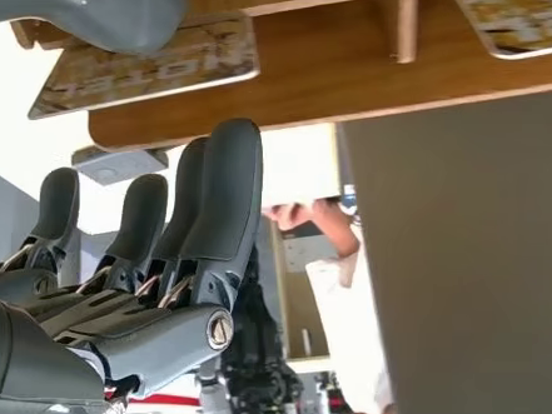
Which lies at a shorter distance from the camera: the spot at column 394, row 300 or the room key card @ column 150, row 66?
The room key card @ column 150, row 66.
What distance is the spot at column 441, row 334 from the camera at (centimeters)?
Around 23 cm.
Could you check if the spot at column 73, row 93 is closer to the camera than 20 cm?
Yes.
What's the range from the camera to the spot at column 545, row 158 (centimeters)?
Around 27 cm.
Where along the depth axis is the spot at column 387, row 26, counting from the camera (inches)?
Around 6 in.
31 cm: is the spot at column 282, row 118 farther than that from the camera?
No.
